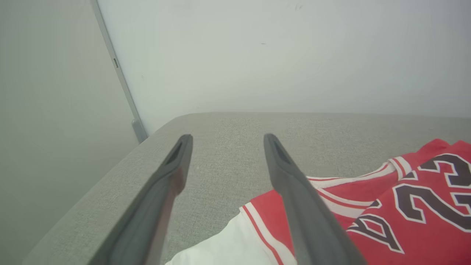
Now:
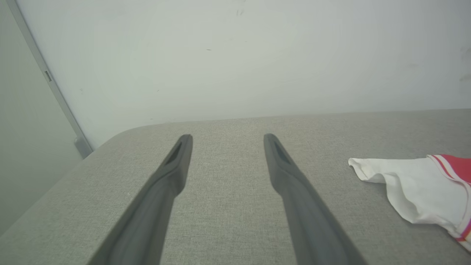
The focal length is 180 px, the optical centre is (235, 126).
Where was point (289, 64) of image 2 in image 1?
[344, 61]
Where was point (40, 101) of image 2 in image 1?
[109, 85]
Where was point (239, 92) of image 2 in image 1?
[288, 87]
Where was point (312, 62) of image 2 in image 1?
[370, 59]
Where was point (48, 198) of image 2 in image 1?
[125, 166]
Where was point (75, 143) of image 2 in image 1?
[133, 124]
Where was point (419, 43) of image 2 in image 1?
out of view
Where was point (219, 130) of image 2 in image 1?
[273, 121]
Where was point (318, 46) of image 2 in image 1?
[379, 43]
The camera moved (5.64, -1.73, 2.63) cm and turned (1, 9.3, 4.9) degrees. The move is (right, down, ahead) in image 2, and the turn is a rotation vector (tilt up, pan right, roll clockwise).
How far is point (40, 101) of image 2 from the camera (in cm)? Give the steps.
In image 1: (109, 85)
Lens distortion: too large to triangulate
Depth ~ 60.4 cm
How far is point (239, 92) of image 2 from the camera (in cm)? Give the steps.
In image 1: (288, 87)
Lens distortion: small
Corrected for the turn = (288, 87) rotated by (-1, -9.3, -4.9) degrees = (254, 88)
Shift in x = 254 - 239 = 15 px
Pixels from centre = 254 - 235 = 19 px
Depth = (focal length * move right - pixels from centre * move ahead) / shift = (180 * 5.64 - 19 * 2.63) / 15 = (1015.2 - 49.97) / 15 = 965.23 / 15 = 64.3 cm
